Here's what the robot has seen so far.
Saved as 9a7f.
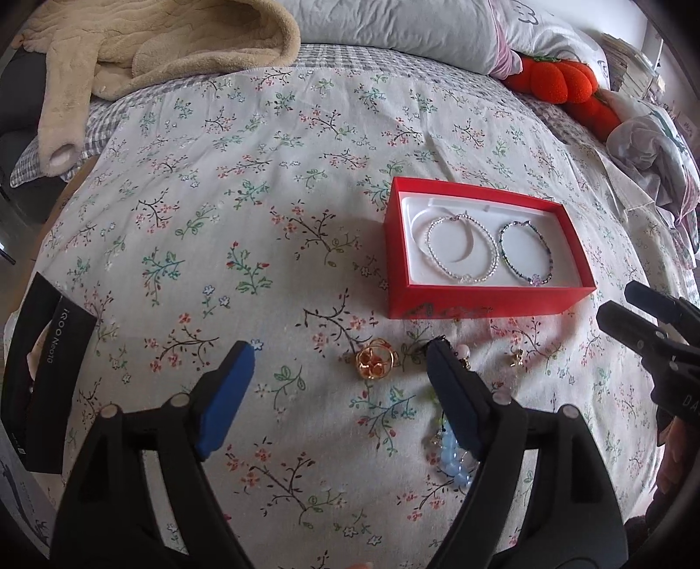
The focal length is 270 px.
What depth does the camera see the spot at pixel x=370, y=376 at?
~167mm
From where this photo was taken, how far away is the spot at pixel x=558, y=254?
~180mm
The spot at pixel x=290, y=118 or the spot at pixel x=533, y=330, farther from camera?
the spot at pixel x=290, y=118
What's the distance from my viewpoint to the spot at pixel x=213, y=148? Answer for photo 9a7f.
~284mm
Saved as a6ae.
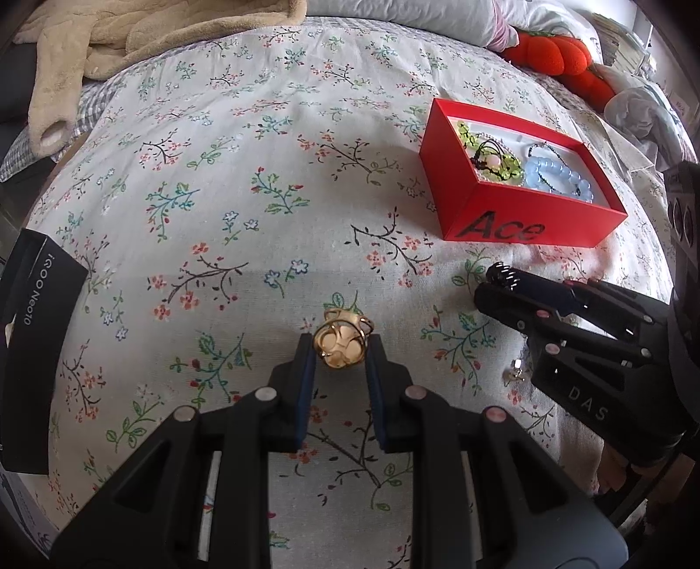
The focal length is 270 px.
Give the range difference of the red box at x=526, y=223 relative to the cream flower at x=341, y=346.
~34mm
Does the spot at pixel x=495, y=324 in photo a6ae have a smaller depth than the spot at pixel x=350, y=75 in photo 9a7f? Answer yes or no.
yes
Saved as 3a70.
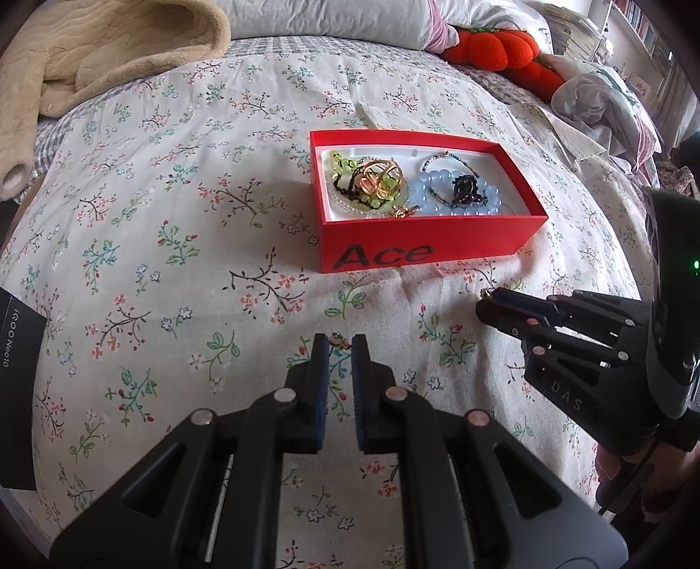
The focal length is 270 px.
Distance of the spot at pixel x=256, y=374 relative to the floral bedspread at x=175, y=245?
~116mm
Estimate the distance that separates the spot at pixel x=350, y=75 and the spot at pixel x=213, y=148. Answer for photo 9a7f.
~226mm
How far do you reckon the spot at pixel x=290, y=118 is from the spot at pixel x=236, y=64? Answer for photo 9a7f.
~146mm
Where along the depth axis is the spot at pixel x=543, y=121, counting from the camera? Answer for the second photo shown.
~296mm
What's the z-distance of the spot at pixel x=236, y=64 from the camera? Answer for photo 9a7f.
~302mm
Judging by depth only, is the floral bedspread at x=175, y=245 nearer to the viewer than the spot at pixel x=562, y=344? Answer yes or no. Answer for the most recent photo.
no
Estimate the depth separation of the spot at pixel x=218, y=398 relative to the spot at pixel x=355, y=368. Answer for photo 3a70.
~41mm
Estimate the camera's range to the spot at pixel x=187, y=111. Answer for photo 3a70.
~293mm
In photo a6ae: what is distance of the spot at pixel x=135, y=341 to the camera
~115mm
